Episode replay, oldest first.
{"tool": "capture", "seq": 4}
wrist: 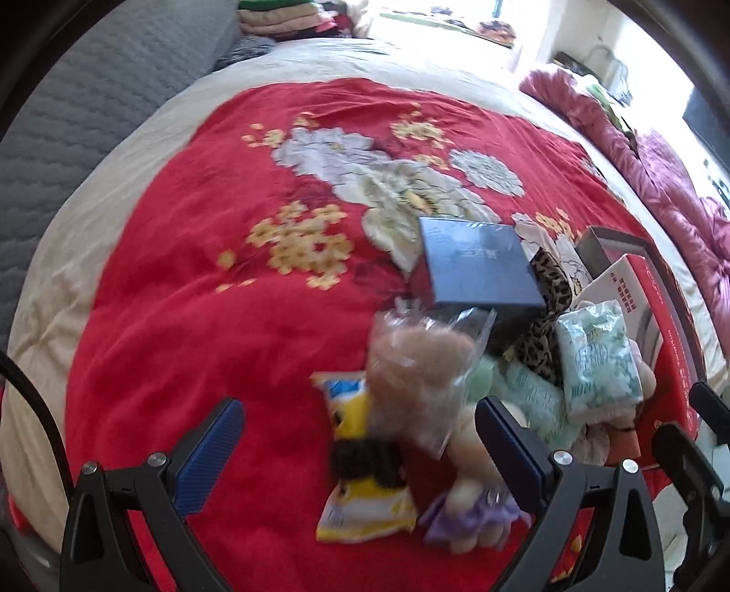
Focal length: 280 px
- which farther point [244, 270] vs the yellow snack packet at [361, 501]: point [244, 270]
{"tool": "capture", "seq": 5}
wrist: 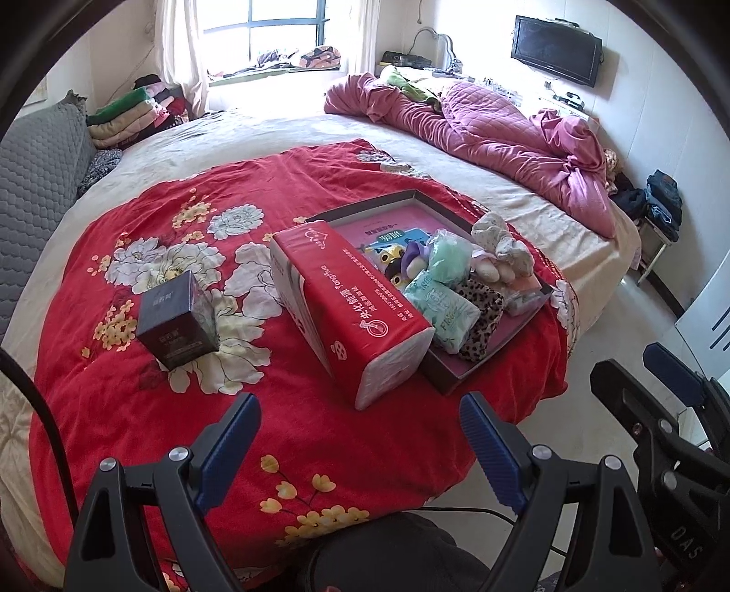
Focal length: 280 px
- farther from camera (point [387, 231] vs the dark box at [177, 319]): point [387, 231]
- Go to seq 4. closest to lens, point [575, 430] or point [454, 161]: point [575, 430]
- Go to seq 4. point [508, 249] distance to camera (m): 0.167
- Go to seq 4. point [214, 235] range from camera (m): 0.220
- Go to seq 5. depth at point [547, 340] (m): 0.309
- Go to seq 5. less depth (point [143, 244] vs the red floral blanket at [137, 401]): red floral blanket at [137, 401]
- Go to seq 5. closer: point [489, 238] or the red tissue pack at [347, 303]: red tissue pack at [347, 303]
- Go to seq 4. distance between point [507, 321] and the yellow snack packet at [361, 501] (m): 0.136
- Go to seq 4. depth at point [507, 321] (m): 0.159
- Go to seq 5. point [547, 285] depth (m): 0.332
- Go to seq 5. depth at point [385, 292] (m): 0.236
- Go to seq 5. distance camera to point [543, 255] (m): 0.407
